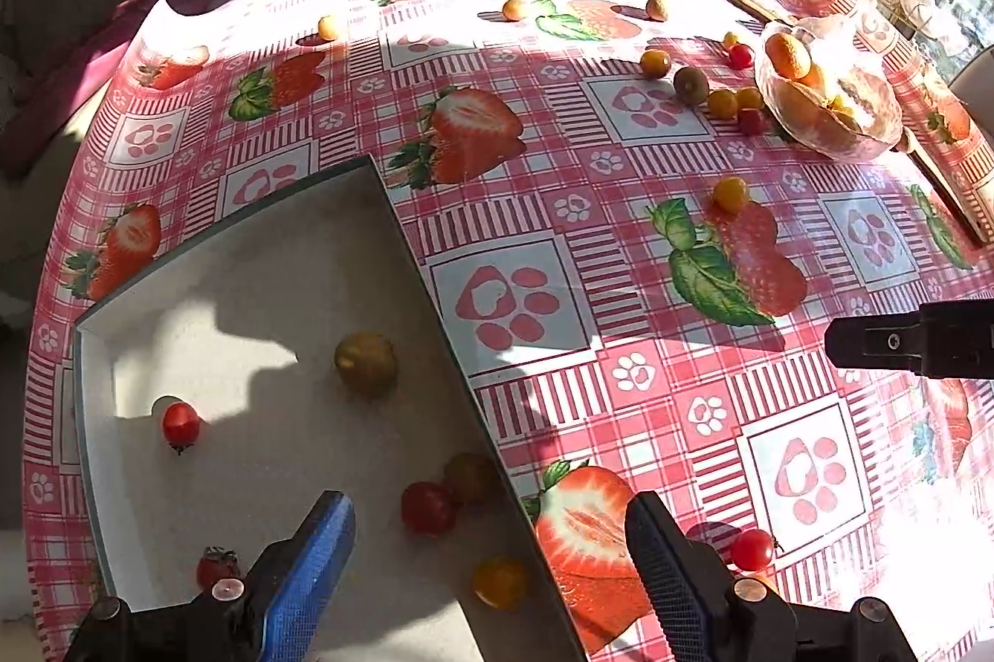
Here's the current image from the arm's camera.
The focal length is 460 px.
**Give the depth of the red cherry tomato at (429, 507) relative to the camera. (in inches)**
Around 6.9 inches.

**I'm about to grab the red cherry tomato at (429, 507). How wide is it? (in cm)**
Around 2.3 centimeters.

